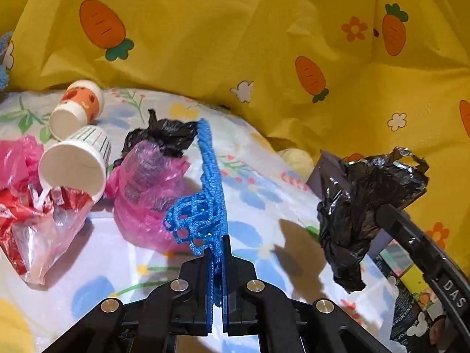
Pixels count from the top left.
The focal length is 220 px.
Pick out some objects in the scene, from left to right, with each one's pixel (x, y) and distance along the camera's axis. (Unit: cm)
white paper cup: [80, 161]; 16.4 cm
orange and white cup: [82, 101]; 24.7 cm
pink plastic bag: [147, 182]; 16.7 cm

